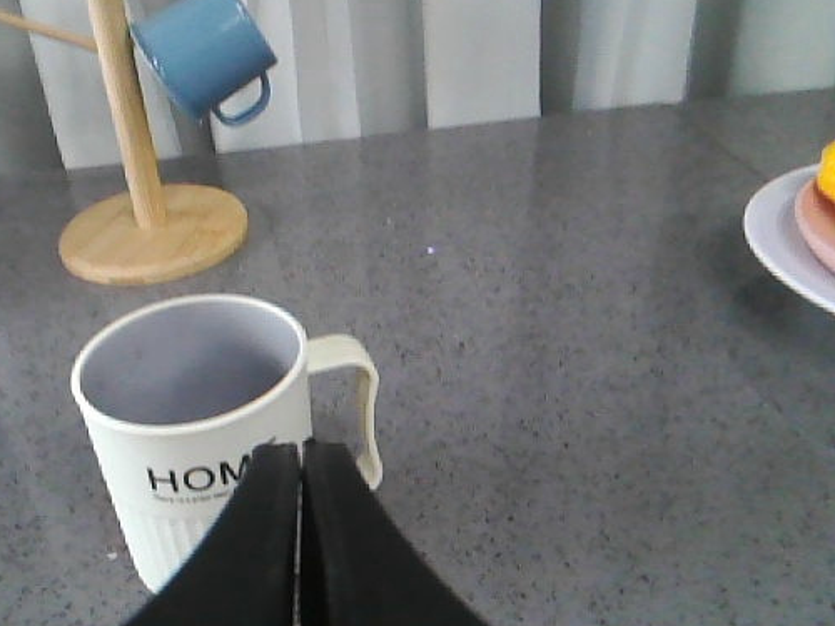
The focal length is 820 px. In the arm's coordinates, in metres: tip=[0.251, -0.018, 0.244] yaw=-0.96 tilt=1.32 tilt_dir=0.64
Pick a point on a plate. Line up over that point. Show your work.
Plate: pixel (785, 239)
Going straight down, the gripper lands: below the picture
Gap right in the picture ≈ 0.231 m
Gap up in the picture ≈ 0.288 m
Picture right, in the arm's axes = (cos(yaw), sin(yaw)) = (cos(-0.96), sin(-0.96)) = (0.574, -0.819)
Picture up, in the arm's axes = (-sin(yaw), cos(yaw)) = (0.819, 0.574)
Move = gap right × picture right + gap up × picture up = 0.231 × (0.574, -0.819) + 0.288 × (0.819, 0.574) = (0.368, -0.024) m
New position = tip + move = (0.251, -0.018) + (0.368, -0.024) = (0.619, -0.042) m
Distance to move = √(0.368² + (-0.024)²) = 0.369 m
Lined up to begin with (within 0.02 m)? 0.369 ≥ 0.02, so no
